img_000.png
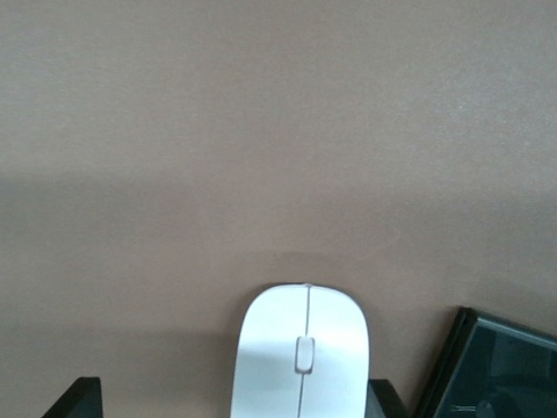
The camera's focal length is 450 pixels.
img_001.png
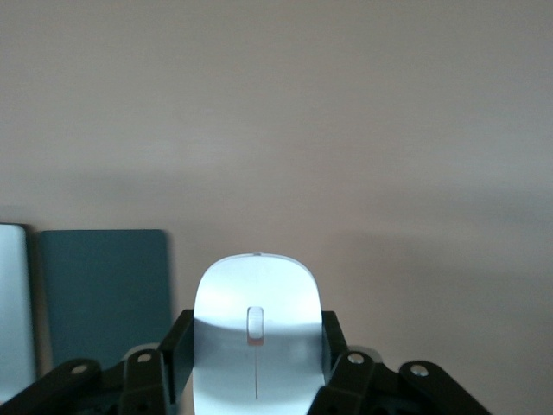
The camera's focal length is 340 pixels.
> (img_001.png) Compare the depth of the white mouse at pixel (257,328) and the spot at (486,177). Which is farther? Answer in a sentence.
That would be the spot at (486,177).
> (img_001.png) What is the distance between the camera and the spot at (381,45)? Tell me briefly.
0.291 m from the camera.
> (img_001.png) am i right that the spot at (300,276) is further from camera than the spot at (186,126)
No
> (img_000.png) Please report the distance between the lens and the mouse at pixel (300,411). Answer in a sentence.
It's about 0.184 m away.
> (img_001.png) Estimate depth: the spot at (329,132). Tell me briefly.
0.306 m or so.
